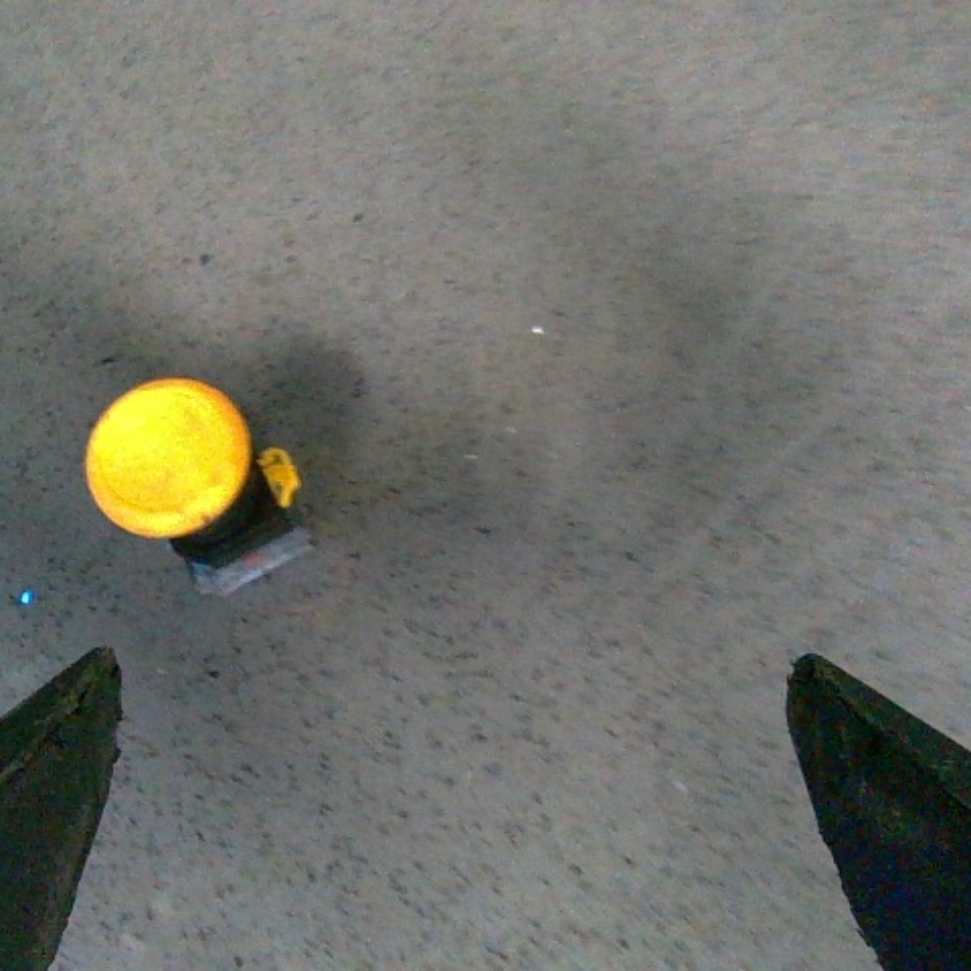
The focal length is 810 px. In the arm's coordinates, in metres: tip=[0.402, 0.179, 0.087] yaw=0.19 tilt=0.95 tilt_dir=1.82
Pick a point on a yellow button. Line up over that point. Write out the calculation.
Yellow button: pixel (170, 454)
Going straight down, the gripper lands at: (452, 772)
Gap right in the picture ≈ -0.061 m
Gap up in the picture ≈ 0.062 m
Picture right, in the arm's axes = (cos(yaw), sin(yaw)) = (cos(0.19), sin(0.19)) = (0.982, 0.189)
Picture up, in the arm's axes = (-sin(yaw), cos(yaw)) = (-0.189, 0.982)
Move = gap right · picture right + gap up · picture up = -0.061 · (0.982, 0.189) + 0.062 · (-0.189, 0.982) = (-0.072, 0.049) m
Target = tip + move = (0.402, 0.179) + (-0.072, 0.049) = (0.330, 0.228) m
Distance to move = √((-0.072)² + 0.049²) = 0.087 m
Lined up before moving (within 0.02 m)? 0.087 ≥ 0.02, so no
